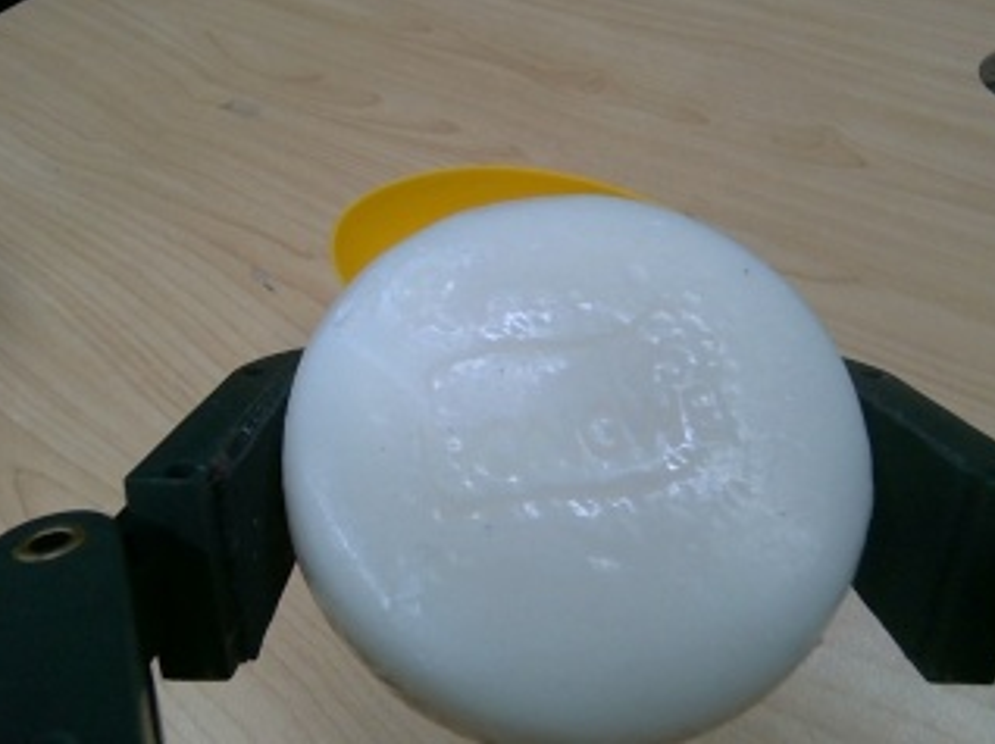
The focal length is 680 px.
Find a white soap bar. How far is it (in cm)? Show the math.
Pixel: (577, 454)
Edge pixels: (286, 470), (868, 470)
Apparent size = 868 - 286 = 582 px
Physical size ≈ 6.3 cm
Distance from the camera = focal length * physical size / apparent size = 680 * 6.3 / 582 = 7.4 cm
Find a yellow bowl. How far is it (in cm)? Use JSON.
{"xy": [417, 201], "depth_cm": 21.4}
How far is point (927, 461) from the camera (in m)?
0.072
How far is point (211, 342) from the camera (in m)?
0.257
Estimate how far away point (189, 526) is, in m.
0.066
